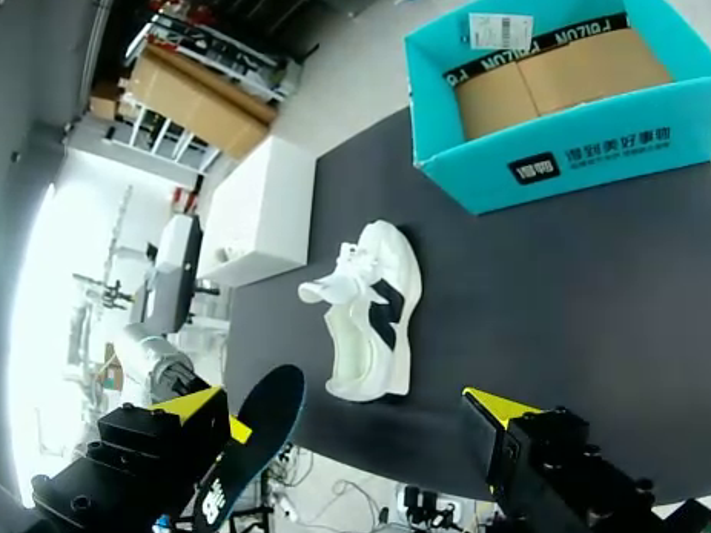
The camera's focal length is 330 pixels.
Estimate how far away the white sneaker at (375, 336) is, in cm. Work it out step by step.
Real size ≈ 24.2 cm
Opposite edges: (348, 244), (393, 394)
Size in the image = √((393 - 348)² + (394 - 244)²) = 157 px
Distance from the camera = focal length · real size / size in the image = 330 · 24.2 / 157 = 50.9 cm
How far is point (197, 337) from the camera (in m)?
3.46
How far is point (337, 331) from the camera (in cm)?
48.3
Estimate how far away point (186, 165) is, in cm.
455.3
